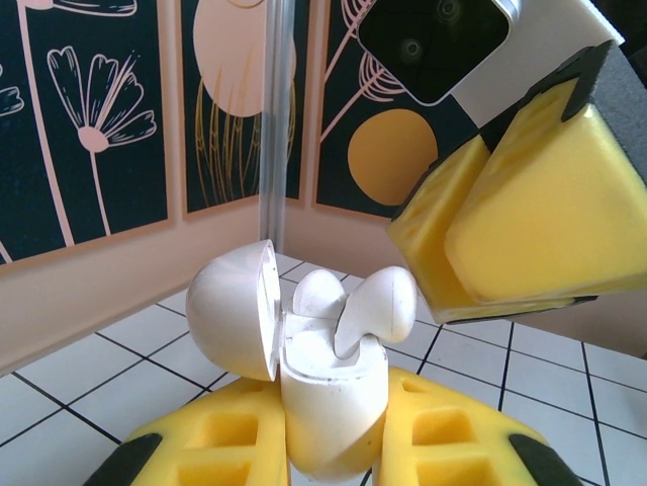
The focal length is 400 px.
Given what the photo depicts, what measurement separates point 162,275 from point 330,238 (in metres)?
0.35

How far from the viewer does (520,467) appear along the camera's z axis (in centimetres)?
6.1

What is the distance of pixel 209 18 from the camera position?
0.64 m

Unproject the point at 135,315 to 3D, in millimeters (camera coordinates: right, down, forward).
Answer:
(-272, 103, 583)

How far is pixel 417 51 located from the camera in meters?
0.14

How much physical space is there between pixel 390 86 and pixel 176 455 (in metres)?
0.75

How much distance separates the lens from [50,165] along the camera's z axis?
482 mm

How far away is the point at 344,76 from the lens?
75.6 centimetres

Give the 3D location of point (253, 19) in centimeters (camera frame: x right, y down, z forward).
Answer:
(-12.6, -41.6, 73.4)

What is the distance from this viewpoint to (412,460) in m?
0.06

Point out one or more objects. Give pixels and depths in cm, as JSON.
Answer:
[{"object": "white charging case", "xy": [333, 395], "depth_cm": 7.3}]

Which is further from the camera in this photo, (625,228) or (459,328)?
(459,328)

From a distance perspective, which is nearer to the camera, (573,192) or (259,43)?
(573,192)

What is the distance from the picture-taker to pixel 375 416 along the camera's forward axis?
76 millimetres

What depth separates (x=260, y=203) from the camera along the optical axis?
88.5 centimetres

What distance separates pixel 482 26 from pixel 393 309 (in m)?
0.10

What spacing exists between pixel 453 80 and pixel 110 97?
52.6 cm

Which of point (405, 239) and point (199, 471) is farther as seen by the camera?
point (405, 239)
